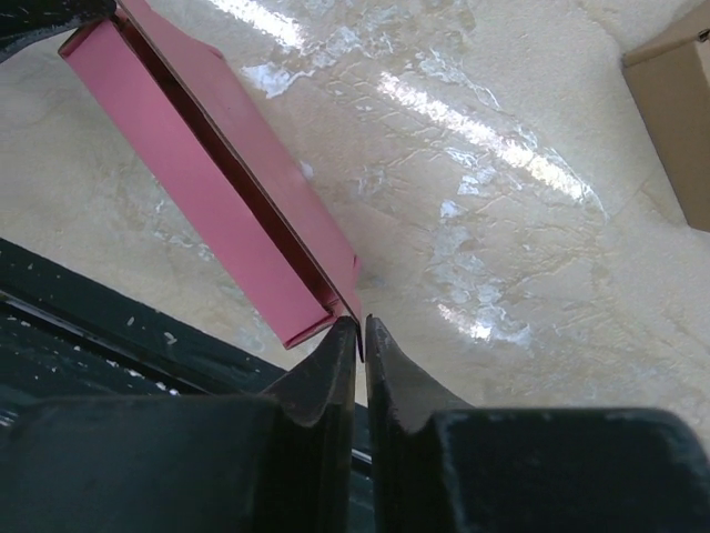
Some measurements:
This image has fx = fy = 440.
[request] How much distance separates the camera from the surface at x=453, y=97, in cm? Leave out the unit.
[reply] 21.6
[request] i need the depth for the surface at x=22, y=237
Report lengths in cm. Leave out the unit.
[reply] 23.8
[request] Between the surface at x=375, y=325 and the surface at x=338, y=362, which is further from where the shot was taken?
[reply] surface at x=375, y=325
